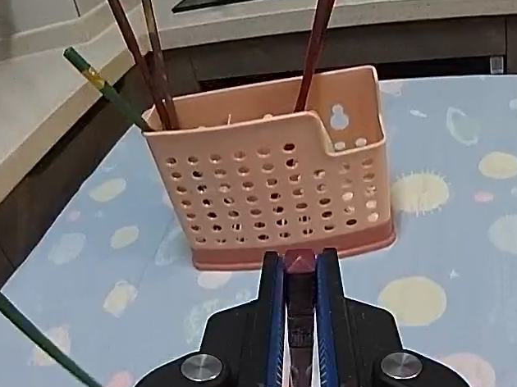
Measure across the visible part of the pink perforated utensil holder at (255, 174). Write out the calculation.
Physical size ≈ 17.9 cm
Edges: (166, 190), (386, 155)
Size in pixels = sqrt((386 - 166)^2 + (190 - 155)^2) = 223 px
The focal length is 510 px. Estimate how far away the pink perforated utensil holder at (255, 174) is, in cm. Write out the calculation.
Depth = focal length * physical size / size in pixels = 510 * 17.9 / 223 = 40.9 cm
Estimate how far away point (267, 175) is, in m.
0.392
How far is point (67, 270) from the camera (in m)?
0.475
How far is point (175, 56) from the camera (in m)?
0.971
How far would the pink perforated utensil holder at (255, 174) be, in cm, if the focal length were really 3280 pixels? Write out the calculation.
Depth = focal length * physical size / size in pixels = 3280 * 17.9 / 223 = 263.3 cm
